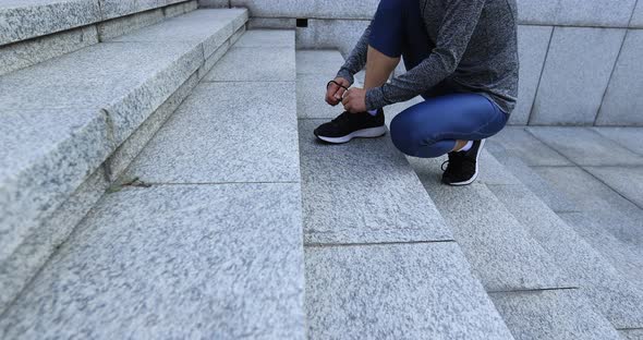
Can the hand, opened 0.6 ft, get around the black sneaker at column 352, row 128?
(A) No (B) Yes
B
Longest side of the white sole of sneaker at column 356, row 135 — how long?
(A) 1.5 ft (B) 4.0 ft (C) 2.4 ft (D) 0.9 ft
D
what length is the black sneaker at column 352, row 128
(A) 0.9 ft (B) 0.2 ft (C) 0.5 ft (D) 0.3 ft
A
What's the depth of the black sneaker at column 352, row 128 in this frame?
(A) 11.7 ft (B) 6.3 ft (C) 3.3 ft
B
